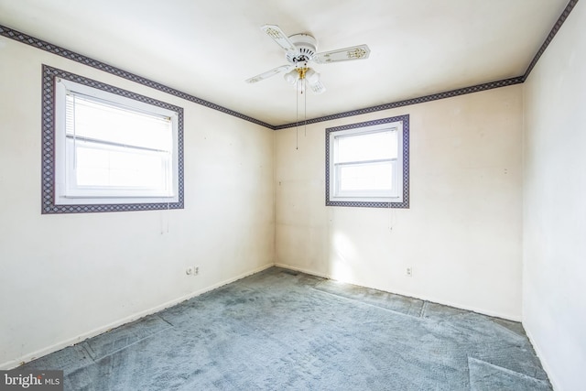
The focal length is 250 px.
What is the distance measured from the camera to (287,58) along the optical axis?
2.05 m

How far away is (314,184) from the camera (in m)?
4.23

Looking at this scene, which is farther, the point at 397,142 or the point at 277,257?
the point at 277,257

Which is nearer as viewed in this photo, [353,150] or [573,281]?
[573,281]

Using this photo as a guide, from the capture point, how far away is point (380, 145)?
143 inches

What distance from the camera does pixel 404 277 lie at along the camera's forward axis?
11.1ft

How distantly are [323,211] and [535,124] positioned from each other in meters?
2.66

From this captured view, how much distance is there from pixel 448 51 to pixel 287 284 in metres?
3.36

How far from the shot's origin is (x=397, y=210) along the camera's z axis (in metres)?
3.43

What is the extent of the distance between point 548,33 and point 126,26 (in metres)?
3.25

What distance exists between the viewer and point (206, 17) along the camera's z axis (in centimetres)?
182

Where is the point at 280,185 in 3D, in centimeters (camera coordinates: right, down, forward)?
(-23, -19, 464)

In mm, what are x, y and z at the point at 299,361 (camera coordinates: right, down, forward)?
(57, 1365, 2068)

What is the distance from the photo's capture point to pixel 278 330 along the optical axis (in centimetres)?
253

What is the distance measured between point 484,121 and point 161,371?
400 cm

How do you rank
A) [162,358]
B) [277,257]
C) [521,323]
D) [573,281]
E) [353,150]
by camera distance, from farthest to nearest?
[277,257] → [353,150] → [521,323] → [162,358] → [573,281]

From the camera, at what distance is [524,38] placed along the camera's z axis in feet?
6.63

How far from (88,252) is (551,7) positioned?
416 cm

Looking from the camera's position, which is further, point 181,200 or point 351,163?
point 351,163

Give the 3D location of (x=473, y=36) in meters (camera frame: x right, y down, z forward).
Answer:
(1.44, -1.27, 2.00)

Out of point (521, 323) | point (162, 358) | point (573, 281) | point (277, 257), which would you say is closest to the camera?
point (573, 281)

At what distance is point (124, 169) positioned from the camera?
2.70 meters

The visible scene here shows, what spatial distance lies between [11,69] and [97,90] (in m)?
0.56
